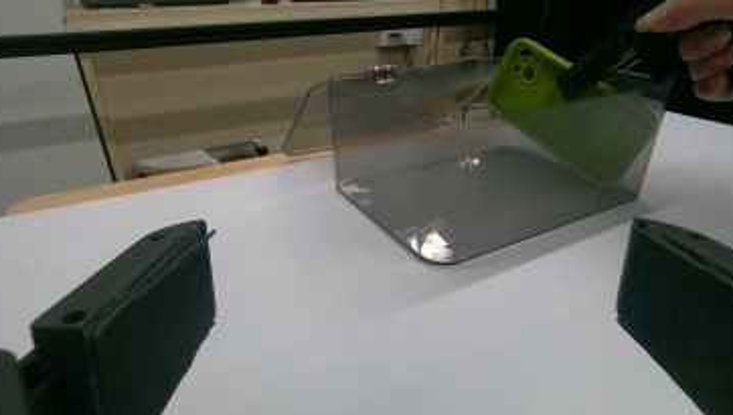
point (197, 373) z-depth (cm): 21.1
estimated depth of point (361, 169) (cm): 34.0
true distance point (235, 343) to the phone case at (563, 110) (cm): 24.2
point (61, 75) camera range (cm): 113.6
